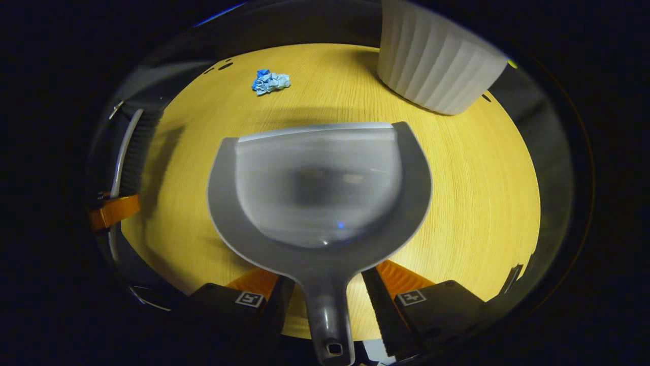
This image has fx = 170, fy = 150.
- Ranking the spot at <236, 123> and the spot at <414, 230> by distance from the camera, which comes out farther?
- Of the spot at <236, 123> and the spot at <414, 230>, the one farther from the camera is the spot at <236, 123>.
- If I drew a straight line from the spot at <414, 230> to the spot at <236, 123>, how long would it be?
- A string stretched from the spot at <414, 230> to the spot at <236, 123> would measure 25.2 cm.
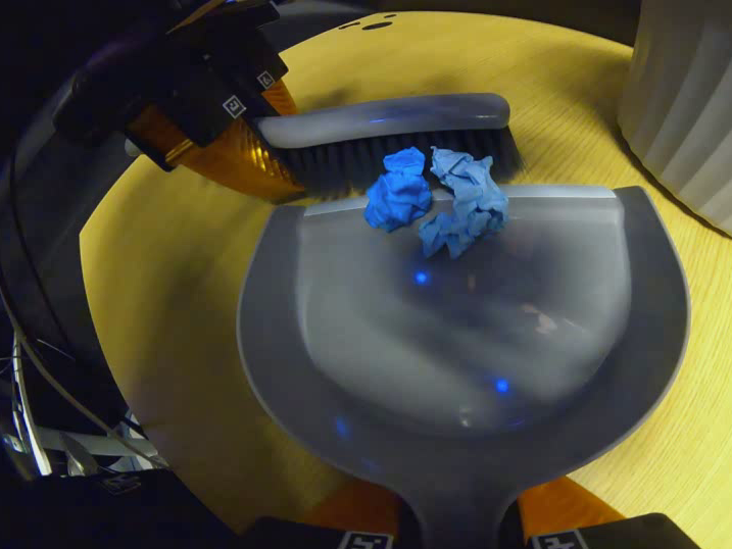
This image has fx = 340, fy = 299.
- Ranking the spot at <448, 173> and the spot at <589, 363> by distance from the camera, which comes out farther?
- Of the spot at <448, 173> and the spot at <589, 363>, the one farther from the camera is the spot at <448, 173>.
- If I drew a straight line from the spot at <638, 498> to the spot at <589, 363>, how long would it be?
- A string stretched from the spot at <638, 498> to the spot at <589, 363> would measure 8.6 cm.
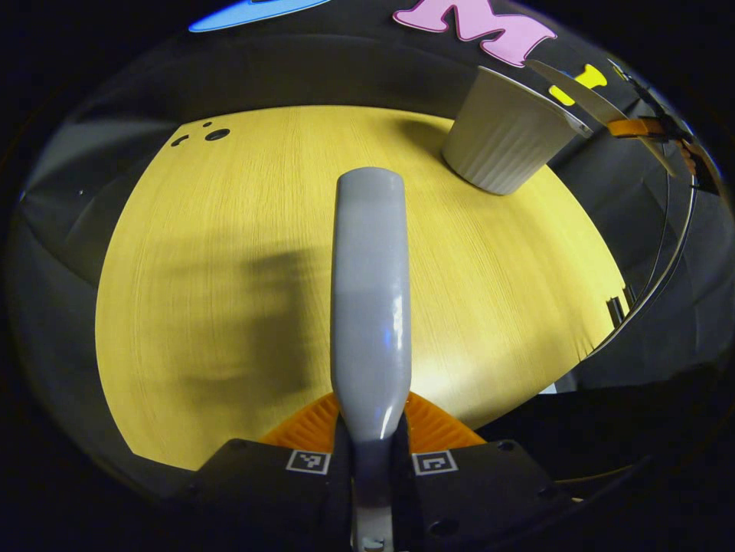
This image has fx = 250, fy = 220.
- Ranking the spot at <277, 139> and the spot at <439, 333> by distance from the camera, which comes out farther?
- Of the spot at <277, 139> and the spot at <439, 333>, the one farther from the camera is the spot at <277, 139>.
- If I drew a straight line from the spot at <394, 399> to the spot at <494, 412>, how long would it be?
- A string stretched from the spot at <394, 399> to the spot at <494, 412> would measure 12.8 cm.
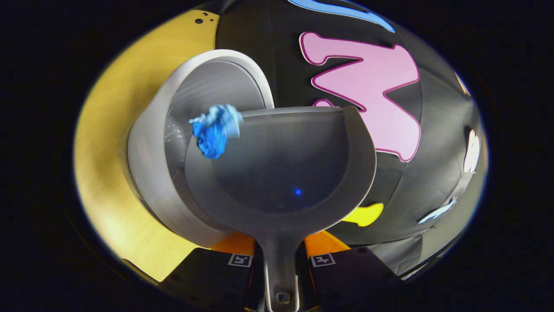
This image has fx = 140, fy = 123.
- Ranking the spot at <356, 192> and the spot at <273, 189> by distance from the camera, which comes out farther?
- Of the spot at <356, 192> and the spot at <273, 189>, the one farther from the camera is the spot at <273, 189>.
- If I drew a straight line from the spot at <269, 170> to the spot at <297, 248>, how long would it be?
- A string stretched from the spot at <269, 170> to the spot at <297, 248> would measure 9.6 cm.
